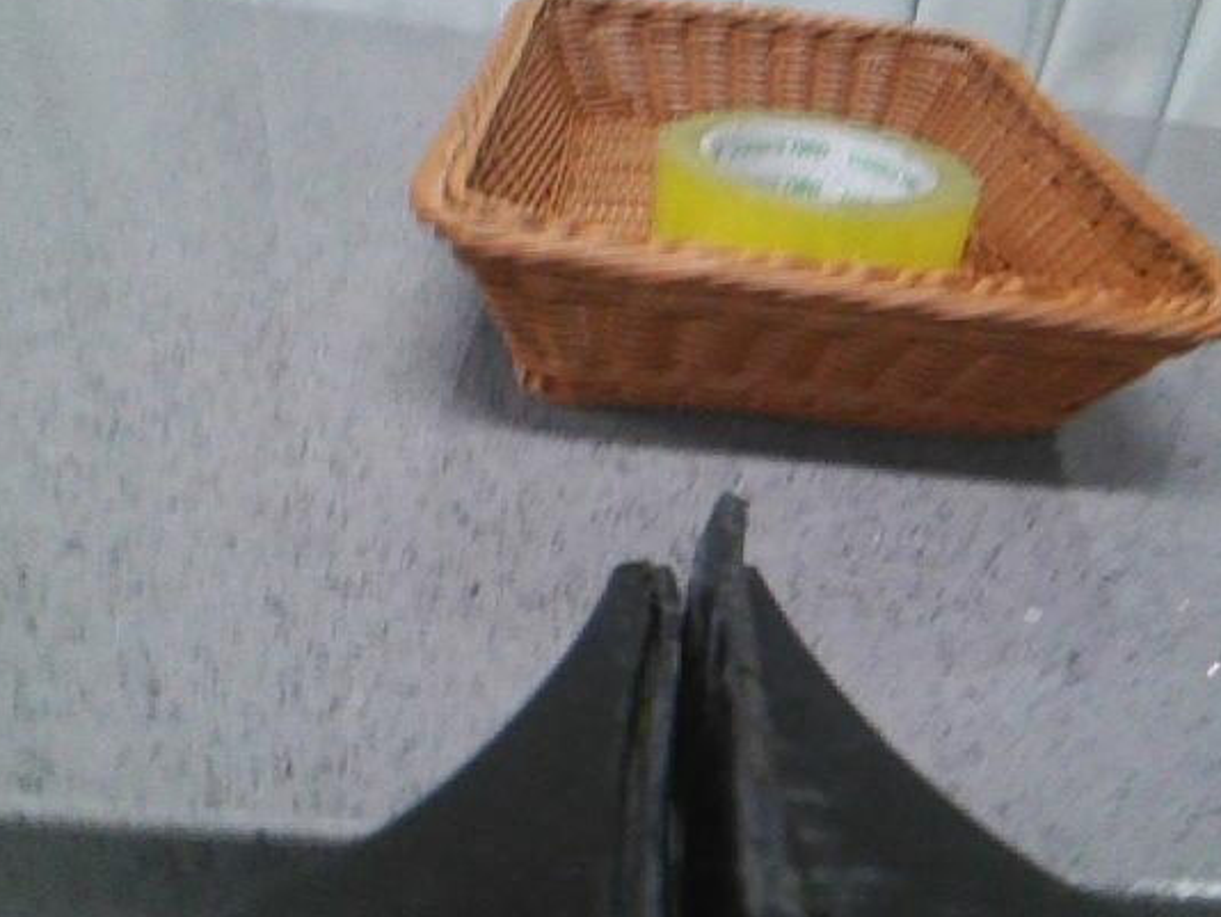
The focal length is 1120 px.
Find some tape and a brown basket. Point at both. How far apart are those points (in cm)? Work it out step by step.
Tape: at (764, 161), depth ≈ 41.7 cm
Brown basket: at (803, 351), depth ≈ 31.4 cm
Difference in the image plane ≈ 7.4 cm
Depth difference = 41.7 - 31.4 = 10.3 cm
Straight-line distance = √(difference in the image plane² + depth difference²) = √(7.4² + 10.3²) = 12.7 cm
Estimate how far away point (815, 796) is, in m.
0.07
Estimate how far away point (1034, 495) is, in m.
0.33
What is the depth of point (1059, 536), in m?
0.32
